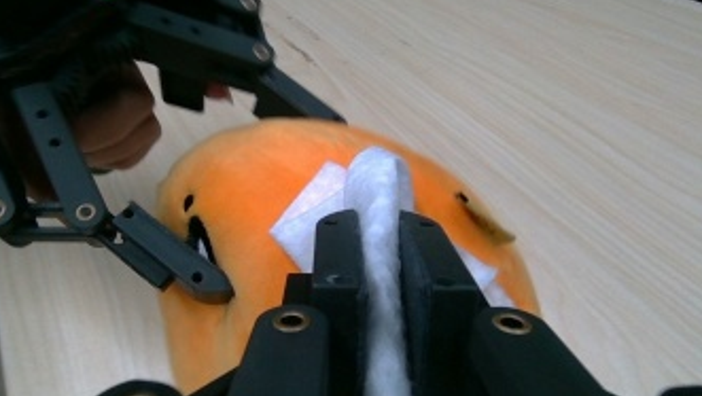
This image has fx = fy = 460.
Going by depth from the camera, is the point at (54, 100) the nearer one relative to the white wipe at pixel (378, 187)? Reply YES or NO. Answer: NO
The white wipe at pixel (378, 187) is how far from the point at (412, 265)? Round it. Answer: 3 cm
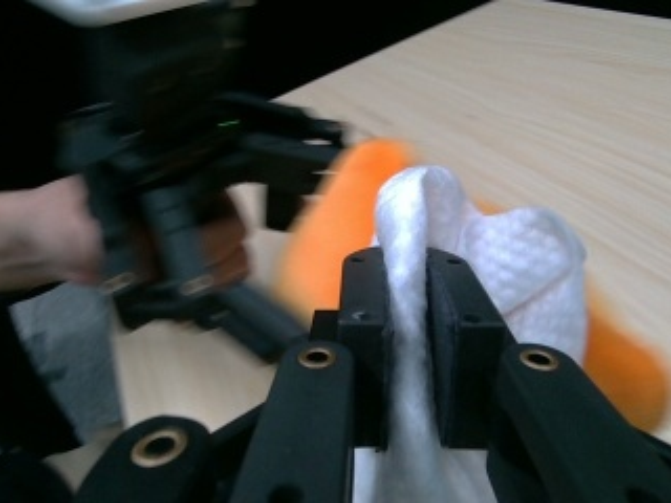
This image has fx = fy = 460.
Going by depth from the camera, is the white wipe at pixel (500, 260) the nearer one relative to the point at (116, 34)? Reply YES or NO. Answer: YES
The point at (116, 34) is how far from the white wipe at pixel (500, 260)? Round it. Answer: 13 cm
